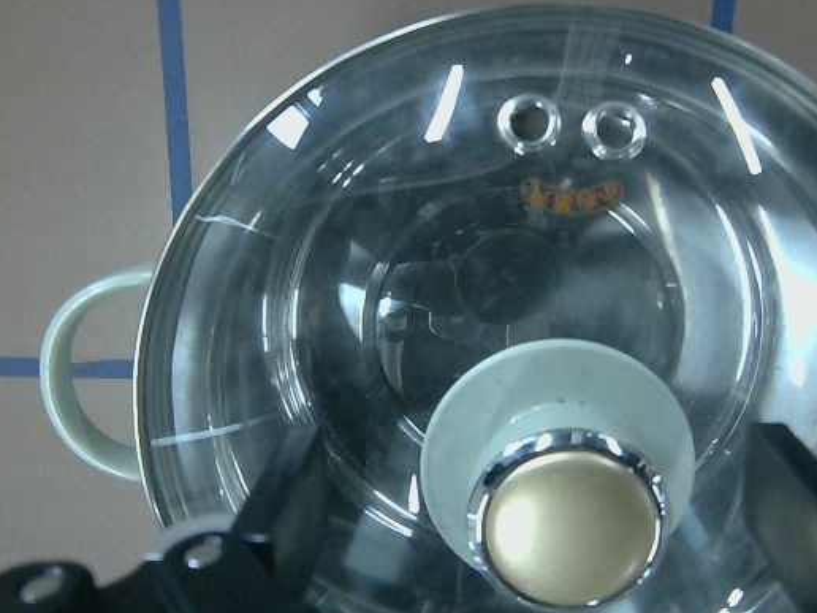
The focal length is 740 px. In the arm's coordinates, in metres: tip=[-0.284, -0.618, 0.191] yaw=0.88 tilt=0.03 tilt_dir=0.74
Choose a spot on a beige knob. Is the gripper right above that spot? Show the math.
Beige knob: at (573, 526)
Going straight down, the gripper lands at: (533, 451)
Error right in the image ≈ 0.008 m
Error up in the image ≈ -0.014 m
Image right, in the arm's axes = (cos(yaw), sin(yaw)) = (cos(0.88), sin(0.88)) = (0.637, 0.771)
Image up, in the arm's axes = (-sin(yaw), cos(yaw)) = (-0.771, 0.637)
Move = error right * image right + error up * image up = 0.008 * (0.637, 0.771) + (-0.014) * (-0.771, 0.637) = (0.016, -0.003) m
New position = tip + move = (-0.284, -0.618) + (0.016, -0.003) = (-0.268, -0.621) m
Length of the move = sqrt(0.016^2 + (-0.003)^2) = 0.016 m
Lined up (within 0.02 m)? 0.016 < 0.02, so yes
